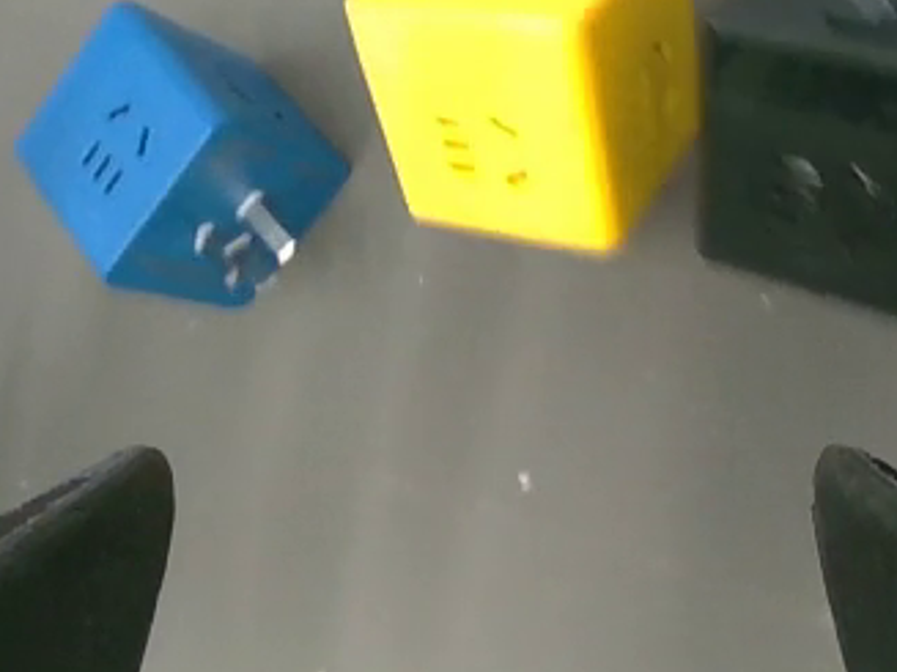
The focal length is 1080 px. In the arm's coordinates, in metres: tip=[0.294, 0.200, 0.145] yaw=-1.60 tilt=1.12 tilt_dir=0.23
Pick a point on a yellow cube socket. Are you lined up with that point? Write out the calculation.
Yellow cube socket: at (528, 28)
Where the gripper would land if lowered vertically: (737, 495)
Gap right in the picture ≈ -0.018 m
Gap up in the picture ≈ 0.091 m
Picture right, in the arm's axes = (cos(yaw), sin(yaw)) = (cos(-1.60), sin(-1.60)) = (-0.029, -1.000)
Picture up, in the arm's axes = (-sin(yaw), cos(yaw)) = (1.000, -0.029)
Move = gap right × picture right + gap up × picture up = -0.018 × (-0.029, -1.000) + 0.091 × (1.000, -0.029) = (0.092, 0.015) m
New position = tip + move = (0.294, 0.200) + (0.092, 0.015) = (0.386, 0.215) m
Length of the move = √(0.092² + 0.015²) = 0.093 m
Lined up (within 0.02 m)? 0.093 ≥ 0.02, so no
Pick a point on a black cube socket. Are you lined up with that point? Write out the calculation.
Black cube socket: at (881, 48)
Where the gripper would land if lowered vertically: (737, 495)
Gap right in the picture ≈ 0.049 m
Gap up in the picture ≈ 0.072 m
Picture right, in the arm's axes = (cos(yaw), sin(yaw)) = (cos(-1.60), sin(-1.60)) = (-0.029, -1.000)
Picture up, in the arm's axes = (-sin(yaw), cos(yaw)) = (1.000, -0.029)
Move = gap right × picture right + gap up × picture up = 0.049 × (-0.029, -1.000) + 0.072 × (1.000, -0.029) = (0.071, -0.051) m
New position = tip + move = (0.294, 0.200) + (0.071, -0.051) = (0.365, 0.149) m
Length of the move = √(0.071² + (-0.051)²) = 0.087 m
Lined up (within 0.02 m)? 0.087 ≥ 0.02, so no
